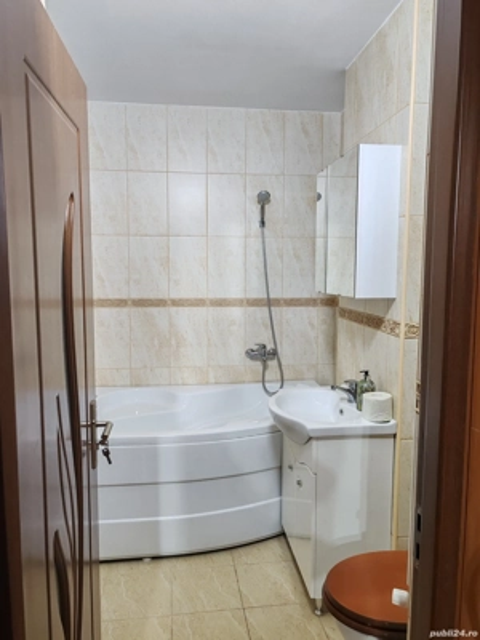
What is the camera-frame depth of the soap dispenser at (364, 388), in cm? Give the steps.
Opposite edges: (362, 369), (360, 410)
Physical size across the view ≈ 17.4 cm
Apparent size = √((362 − 360)² + (410 − 369)²) = 41 px
Focal length ≈ 500 px
Distance = focal length × physical size / apparent size = 500 × 17.4 / 41 = 212.2 cm
